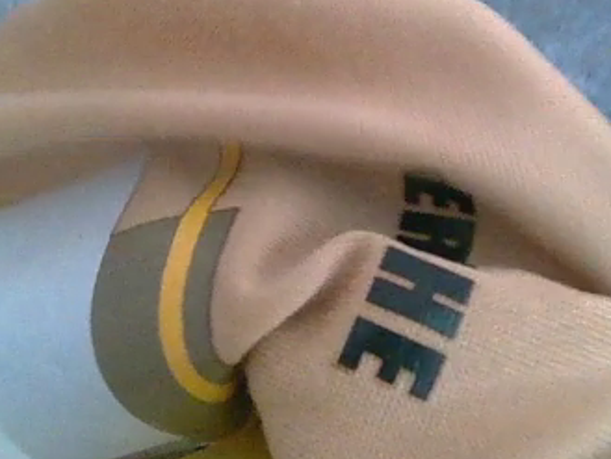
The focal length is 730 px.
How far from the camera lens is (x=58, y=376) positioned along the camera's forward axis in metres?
0.084

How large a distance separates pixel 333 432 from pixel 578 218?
0.101 feet

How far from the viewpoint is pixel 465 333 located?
0.222 feet

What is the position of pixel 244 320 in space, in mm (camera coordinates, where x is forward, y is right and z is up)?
(74, -6, -9)

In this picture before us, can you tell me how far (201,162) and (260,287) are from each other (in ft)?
0.061

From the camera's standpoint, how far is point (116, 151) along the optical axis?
3.53 inches

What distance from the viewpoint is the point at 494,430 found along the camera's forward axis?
0.211 ft

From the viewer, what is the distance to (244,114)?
0.078 m

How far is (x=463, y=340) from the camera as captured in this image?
0.067 metres

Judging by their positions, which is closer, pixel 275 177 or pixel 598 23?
pixel 275 177

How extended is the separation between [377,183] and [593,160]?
0.023 m

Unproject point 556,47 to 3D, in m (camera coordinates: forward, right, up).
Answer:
(0.413, 0.147, 0.106)

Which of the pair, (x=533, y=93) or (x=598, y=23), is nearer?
(x=533, y=93)

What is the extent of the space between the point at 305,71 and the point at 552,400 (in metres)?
0.041

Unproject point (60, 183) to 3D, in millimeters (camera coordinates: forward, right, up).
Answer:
(93, -31, 6)

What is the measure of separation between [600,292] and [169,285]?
44 millimetres

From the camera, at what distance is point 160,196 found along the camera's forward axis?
3.30 inches

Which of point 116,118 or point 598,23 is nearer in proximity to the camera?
point 116,118

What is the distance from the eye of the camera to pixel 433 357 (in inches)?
2.66

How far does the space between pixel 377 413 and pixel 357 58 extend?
3.6cm

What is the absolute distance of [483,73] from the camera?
0.232ft
